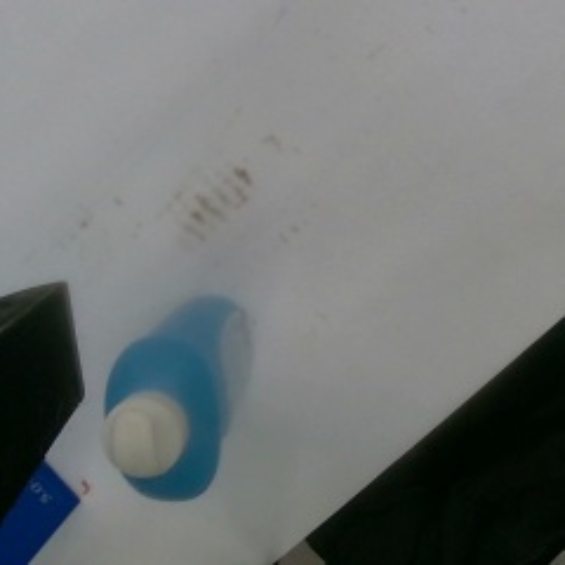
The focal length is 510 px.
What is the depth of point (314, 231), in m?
0.380
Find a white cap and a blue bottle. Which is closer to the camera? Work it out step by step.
White cap: at (144, 431), depth ≈ 19.7 cm
Blue bottle: at (180, 370), depth ≈ 22.7 cm
Comparison: 19.7 < 22.7
Closer: white cap
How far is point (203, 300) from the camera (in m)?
0.381
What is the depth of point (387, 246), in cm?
37.9
